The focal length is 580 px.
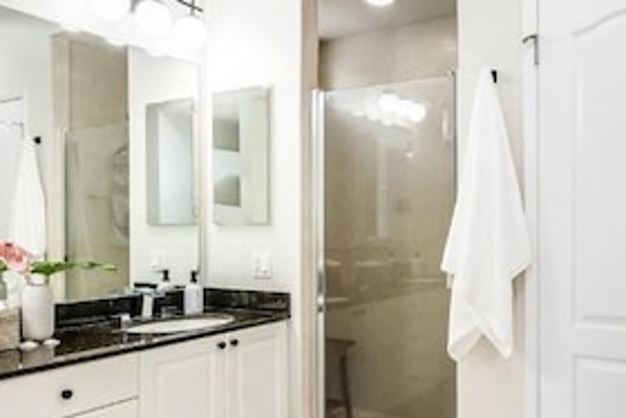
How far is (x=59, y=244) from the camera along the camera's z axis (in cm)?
272

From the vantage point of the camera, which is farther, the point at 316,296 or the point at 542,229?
the point at 316,296

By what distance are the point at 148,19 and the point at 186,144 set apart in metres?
0.63

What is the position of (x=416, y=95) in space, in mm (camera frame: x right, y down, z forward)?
(494, -521, 2646)

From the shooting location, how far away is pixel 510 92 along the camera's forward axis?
2.18 m

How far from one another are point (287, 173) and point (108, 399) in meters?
1.29

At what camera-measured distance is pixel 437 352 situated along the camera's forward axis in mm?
2659

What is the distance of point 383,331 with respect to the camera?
2861 mm

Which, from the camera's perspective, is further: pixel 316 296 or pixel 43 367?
pixel 316 296

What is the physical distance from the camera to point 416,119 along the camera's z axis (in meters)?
2.65

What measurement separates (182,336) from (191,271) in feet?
2.61

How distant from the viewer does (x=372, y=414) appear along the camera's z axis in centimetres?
288

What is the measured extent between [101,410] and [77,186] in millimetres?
1097

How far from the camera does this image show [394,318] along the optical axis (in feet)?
9.31

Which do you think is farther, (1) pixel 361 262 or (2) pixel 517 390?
(1) pixel 361 262

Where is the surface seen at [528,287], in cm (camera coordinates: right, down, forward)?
(83, 30, 211)

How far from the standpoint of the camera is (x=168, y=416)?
233 centimetres

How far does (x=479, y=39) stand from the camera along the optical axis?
227 centimetres

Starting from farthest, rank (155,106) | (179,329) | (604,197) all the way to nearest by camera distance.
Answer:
(155,106), (179,329), (604,197)

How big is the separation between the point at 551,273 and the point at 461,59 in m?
0.93

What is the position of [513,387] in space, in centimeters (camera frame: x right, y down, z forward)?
(79, 70, 217)

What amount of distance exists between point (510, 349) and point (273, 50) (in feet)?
6.03

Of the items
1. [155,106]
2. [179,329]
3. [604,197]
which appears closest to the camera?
[604,197]
